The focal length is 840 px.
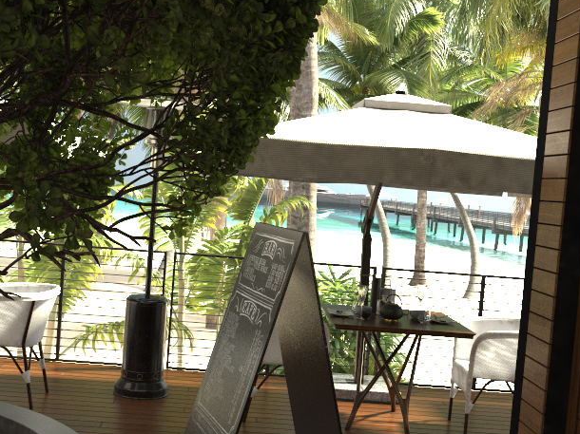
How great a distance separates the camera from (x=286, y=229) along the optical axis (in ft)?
13.9

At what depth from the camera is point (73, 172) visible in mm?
1648

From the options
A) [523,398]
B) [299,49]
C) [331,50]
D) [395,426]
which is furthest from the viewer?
[331,50]

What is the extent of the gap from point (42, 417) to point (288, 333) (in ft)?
7.29

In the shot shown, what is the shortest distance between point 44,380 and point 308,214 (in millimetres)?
7512

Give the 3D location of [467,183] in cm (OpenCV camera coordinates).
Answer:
(99, -19, 478)

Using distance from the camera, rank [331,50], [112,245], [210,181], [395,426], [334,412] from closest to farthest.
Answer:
[210,181] < [334,412] < [395,426] < [112,245] < [331,50]

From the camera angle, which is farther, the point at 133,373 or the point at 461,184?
the point at 133,373

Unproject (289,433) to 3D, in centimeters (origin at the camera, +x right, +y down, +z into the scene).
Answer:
(0, 141, 548)

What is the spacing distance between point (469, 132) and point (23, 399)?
3.47m

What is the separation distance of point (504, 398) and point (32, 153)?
253 inches

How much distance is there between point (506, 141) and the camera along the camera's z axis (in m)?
5.10

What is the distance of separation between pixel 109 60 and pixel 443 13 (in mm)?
32611

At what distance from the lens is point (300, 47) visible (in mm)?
1498

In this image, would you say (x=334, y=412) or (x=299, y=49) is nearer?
(x=299, y=49)

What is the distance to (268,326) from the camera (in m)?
4.02

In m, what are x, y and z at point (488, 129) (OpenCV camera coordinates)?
(1.24, -0.55, 5.36)

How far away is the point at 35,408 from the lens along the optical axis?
5533 millimetres

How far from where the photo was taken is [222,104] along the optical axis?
1.46 m

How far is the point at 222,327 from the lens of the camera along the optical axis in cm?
466

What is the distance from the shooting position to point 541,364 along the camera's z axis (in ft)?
14.2

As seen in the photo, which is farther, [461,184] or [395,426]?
[395,426]

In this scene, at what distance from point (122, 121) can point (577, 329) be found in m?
3.12
